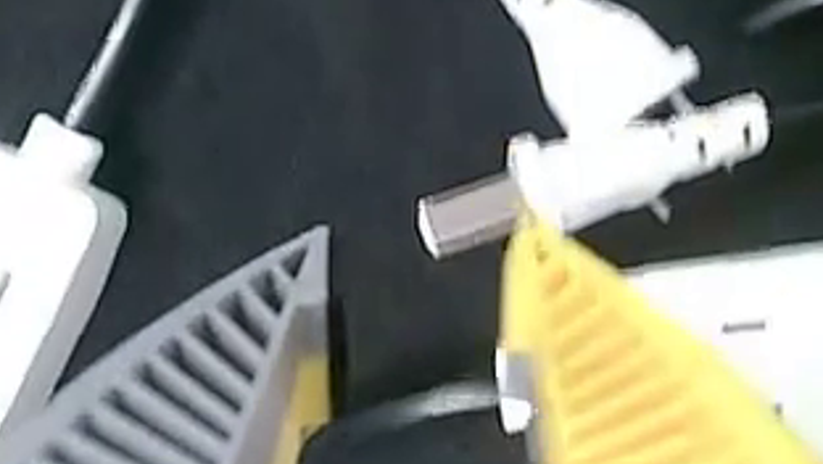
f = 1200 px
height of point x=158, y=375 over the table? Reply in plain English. It's 9.5 cm up.
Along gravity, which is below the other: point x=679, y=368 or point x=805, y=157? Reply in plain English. Point x=805, y=157 is lower.
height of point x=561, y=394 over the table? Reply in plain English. It's 8.9 cm up.
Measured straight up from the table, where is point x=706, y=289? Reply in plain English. It's 1.9 cm up.
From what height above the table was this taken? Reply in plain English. The camera is at 19.7 cm.
